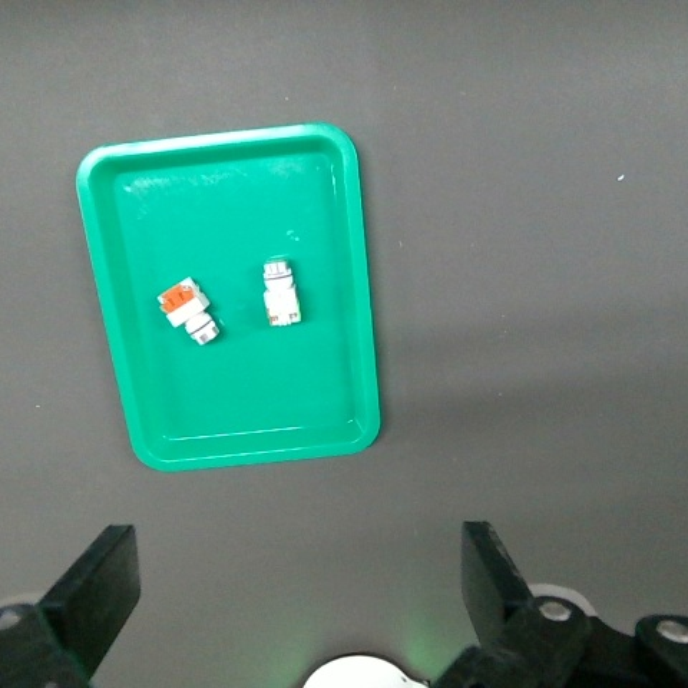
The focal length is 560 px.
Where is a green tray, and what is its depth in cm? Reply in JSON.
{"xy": [199, 208], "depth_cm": 54.8}
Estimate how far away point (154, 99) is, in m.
0.522
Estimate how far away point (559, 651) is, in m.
0.094
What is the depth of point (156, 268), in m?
0.563
